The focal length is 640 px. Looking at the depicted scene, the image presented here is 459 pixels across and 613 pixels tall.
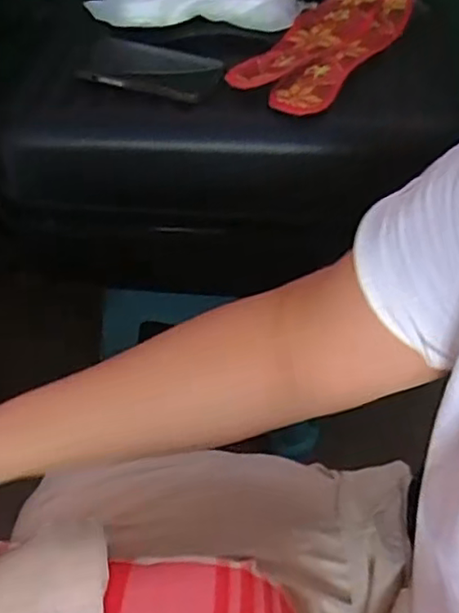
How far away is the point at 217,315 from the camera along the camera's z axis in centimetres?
44.1

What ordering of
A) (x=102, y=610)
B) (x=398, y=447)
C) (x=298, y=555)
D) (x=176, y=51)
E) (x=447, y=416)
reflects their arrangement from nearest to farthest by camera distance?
(x=447, y=416)
(x=102, y=610)
(x=298, y=555)
(x=398, y=447)
(x=176, y=51)

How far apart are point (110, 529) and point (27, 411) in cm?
13.7

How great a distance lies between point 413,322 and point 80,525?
0.26m

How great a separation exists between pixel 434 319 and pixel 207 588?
0.22 m

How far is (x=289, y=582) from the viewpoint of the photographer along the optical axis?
47.3 cm

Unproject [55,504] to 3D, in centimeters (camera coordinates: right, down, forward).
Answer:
(-13.3, 15.0, 49.0)

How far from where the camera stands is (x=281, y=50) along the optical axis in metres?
0.65

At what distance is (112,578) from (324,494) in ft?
0.67

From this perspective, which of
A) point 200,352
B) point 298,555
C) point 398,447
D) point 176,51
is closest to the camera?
point 200,352

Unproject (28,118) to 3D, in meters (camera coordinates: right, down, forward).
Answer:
(-0.200, -0.187, 0.623)

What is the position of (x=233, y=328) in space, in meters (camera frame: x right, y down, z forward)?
(0.003, 0.015, 0.434)

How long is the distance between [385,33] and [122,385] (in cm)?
48.1

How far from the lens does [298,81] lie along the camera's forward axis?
60.3 centimetres

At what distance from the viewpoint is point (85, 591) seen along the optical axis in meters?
0.39

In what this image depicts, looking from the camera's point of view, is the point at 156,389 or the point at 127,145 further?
the point at 127,145

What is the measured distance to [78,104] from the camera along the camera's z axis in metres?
0.60

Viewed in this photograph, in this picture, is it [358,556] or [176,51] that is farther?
[176,51]

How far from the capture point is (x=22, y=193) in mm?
658

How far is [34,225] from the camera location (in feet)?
2.19

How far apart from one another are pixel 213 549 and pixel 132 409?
0.14 metres

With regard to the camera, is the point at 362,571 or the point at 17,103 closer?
the point at 362,571

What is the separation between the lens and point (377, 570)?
489mm
